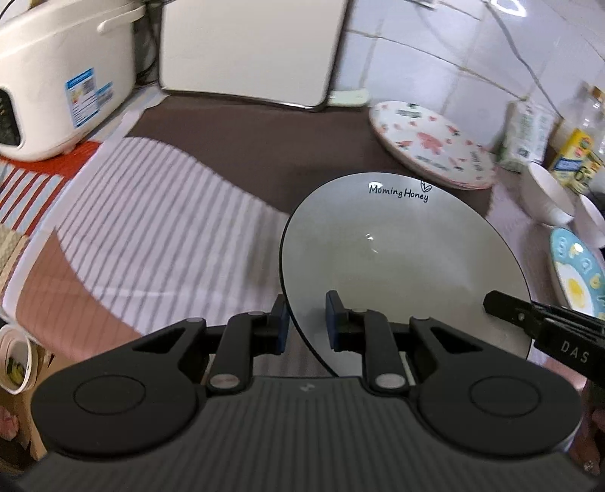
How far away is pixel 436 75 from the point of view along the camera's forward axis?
0.367 m

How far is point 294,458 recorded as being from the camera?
40mm

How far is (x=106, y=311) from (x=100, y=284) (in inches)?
1.00

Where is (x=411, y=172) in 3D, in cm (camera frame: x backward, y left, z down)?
(-33.0, -13.4, -8.1)

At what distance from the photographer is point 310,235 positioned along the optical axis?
0.182m

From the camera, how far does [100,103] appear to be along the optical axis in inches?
10.39

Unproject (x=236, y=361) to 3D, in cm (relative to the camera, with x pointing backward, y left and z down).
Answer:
(-6.9, 1.8, 3.3)

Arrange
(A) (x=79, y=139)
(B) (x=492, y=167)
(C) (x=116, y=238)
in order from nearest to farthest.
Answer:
(C) (x=116, y=238), (A) (x=79, y=139), (B) (x=492, y=167)

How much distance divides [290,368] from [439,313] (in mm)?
116

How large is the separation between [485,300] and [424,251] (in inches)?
2.64

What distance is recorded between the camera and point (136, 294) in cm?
18.4

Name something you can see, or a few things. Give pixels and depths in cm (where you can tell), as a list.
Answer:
- pale cutting board (250, 49): 32.2 cm
- striped mat (151, 235): 21.7 cm
- grey plate (397, 265): 21.5 cm
- white rice cooker (57, 87)

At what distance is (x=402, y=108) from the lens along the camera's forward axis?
398 millimetres

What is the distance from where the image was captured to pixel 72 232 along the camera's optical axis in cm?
19.9

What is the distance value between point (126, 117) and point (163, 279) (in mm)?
263

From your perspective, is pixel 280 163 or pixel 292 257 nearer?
pixel 292 257

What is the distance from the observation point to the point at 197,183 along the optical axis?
26.1cm

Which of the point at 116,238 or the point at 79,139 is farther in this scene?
the point at 79,139
